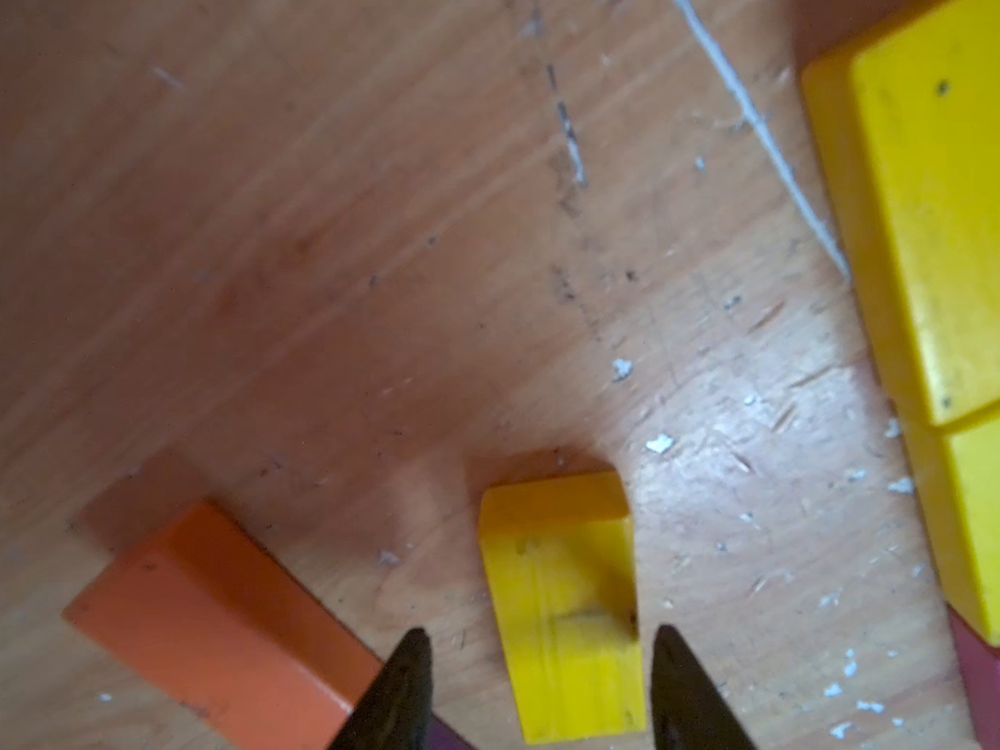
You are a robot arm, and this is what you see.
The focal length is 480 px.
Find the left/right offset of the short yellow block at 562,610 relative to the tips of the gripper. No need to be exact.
Right 4 millimetres

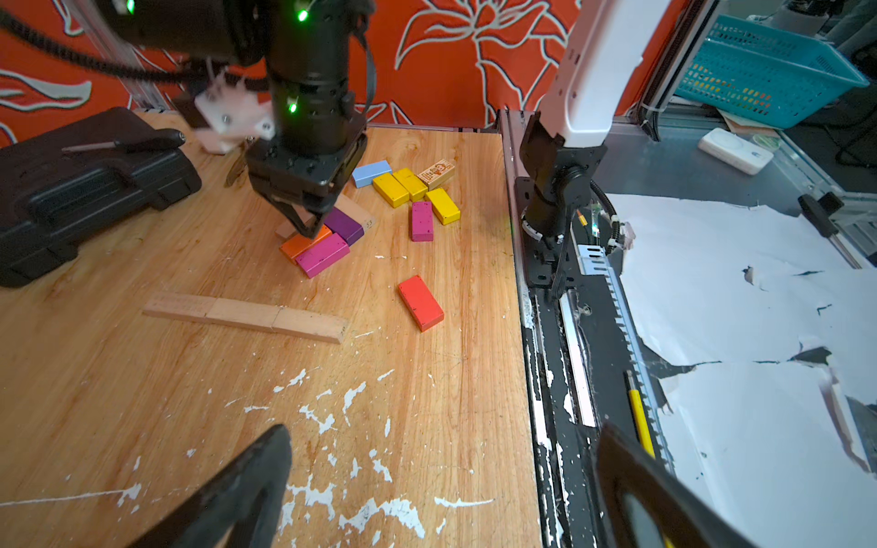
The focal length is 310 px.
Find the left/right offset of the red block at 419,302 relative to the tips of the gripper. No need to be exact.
Left 28 millimetres

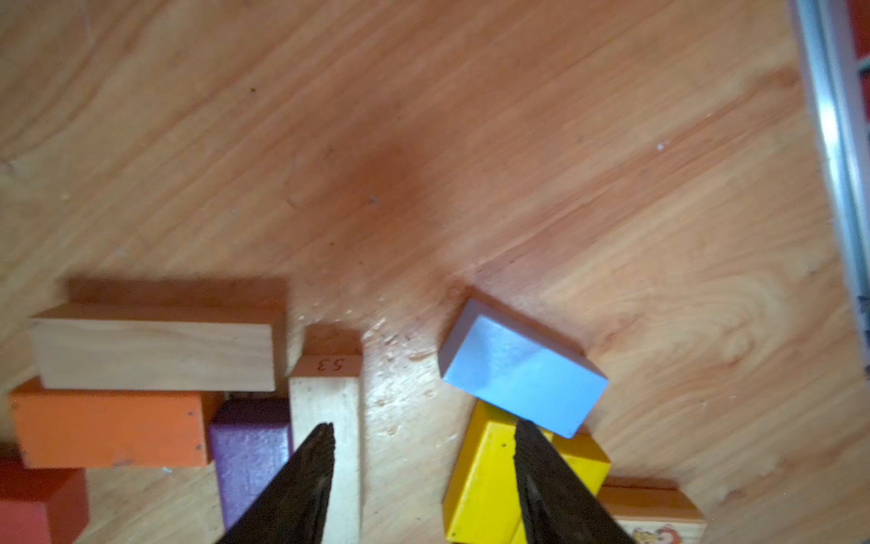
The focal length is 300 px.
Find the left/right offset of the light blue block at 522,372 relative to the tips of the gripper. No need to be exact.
Right 35 millimetres

